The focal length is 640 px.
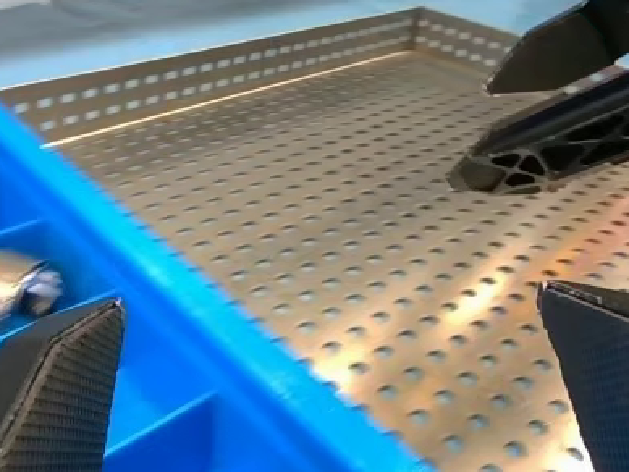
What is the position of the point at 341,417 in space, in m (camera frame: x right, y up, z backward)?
(0.006, -0.043, -0.151)

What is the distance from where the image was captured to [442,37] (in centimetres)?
60.6

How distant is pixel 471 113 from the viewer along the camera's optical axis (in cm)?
49.9

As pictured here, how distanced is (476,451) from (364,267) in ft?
0.358

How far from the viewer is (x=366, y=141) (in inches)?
17.33

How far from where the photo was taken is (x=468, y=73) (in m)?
0.578

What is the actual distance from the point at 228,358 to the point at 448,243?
0.201 metres

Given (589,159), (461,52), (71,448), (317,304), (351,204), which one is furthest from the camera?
(461,52)

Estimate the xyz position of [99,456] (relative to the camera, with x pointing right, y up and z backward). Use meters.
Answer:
(-0.031, -0.032, -0.090)

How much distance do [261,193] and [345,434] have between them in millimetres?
235

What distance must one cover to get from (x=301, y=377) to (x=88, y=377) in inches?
3.15

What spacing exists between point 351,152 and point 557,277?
156mm

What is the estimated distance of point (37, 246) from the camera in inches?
9.53

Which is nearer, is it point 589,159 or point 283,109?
point 589,159

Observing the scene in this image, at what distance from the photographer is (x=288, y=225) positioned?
0.342 meters

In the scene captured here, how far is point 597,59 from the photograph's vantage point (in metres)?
0.242

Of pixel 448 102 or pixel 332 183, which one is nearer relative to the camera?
pixel 332 183

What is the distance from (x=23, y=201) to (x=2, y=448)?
21.1 cm

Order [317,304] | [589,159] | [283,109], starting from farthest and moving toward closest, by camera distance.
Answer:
1. [283,109]
2. [317,304]
3. [589,159]

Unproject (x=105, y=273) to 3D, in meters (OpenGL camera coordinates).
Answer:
(-0.070, -0.013, -0.210)

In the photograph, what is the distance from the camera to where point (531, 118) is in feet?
0.734

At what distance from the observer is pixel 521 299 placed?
0.311m

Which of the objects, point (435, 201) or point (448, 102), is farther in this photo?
point (448, 102)
